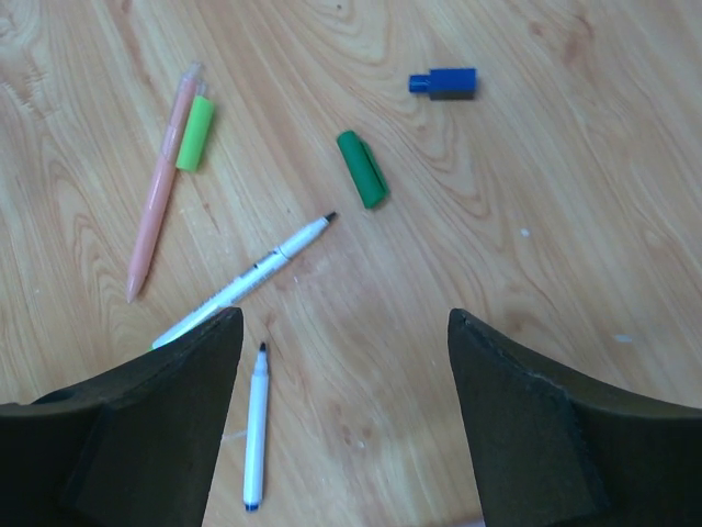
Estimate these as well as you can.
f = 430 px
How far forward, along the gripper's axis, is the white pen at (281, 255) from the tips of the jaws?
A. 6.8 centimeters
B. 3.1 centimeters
A
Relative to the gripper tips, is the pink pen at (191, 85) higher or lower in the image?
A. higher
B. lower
A
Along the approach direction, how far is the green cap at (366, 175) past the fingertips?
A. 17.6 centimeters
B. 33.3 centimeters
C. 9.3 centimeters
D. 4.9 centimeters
C
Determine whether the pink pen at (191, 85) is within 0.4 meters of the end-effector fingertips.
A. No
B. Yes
B
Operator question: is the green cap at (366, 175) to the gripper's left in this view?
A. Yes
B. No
B
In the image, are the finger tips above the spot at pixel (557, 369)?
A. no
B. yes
B
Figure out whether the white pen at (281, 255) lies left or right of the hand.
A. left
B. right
A
